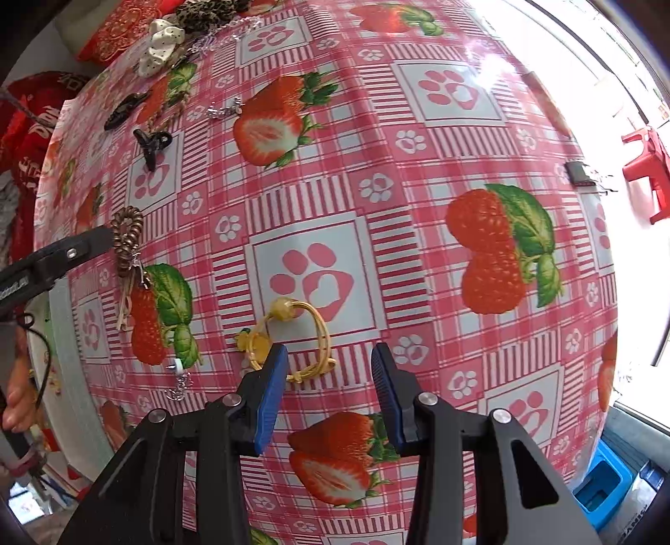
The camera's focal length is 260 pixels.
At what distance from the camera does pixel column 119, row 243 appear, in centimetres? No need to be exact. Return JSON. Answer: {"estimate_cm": 16}
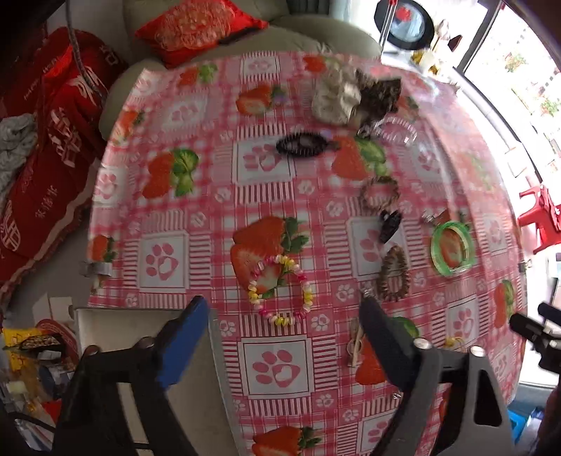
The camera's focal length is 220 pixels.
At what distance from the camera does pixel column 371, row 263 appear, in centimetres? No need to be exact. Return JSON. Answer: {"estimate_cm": 22}
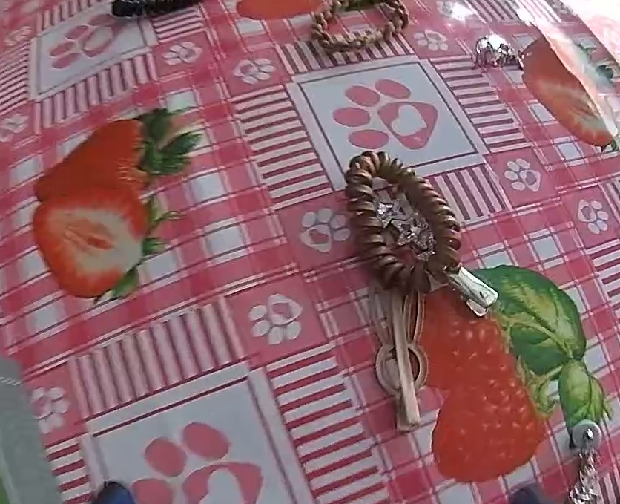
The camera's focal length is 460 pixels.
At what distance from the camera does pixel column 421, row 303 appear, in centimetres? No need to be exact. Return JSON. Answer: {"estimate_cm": 17}
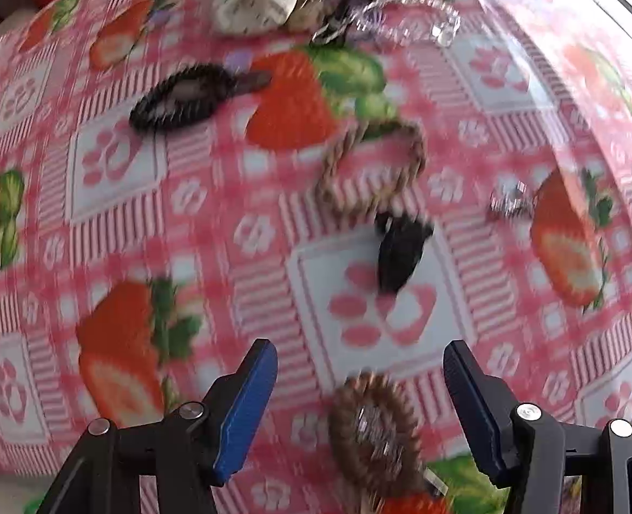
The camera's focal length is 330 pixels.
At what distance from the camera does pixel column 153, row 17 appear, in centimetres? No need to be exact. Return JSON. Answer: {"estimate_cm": 19}
